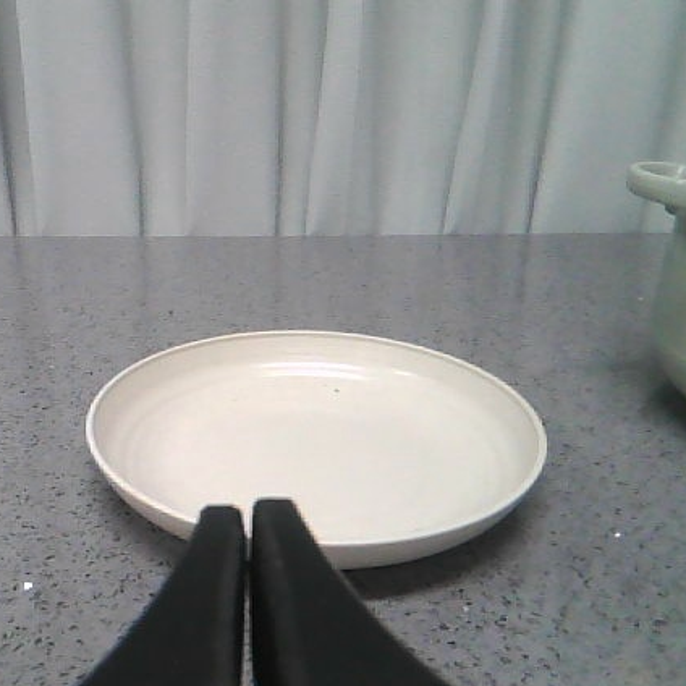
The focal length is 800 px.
Determine the axial distance between the fingertips and the white plate. Use a full sentence. Looking down the gripper's axis, the fingertips are behind the white plate by 22.2 centimeters.
I'm aiming for the white plate: left or right from here? Use a full sentence. With respect to the fingers, the white plate is located on the right.
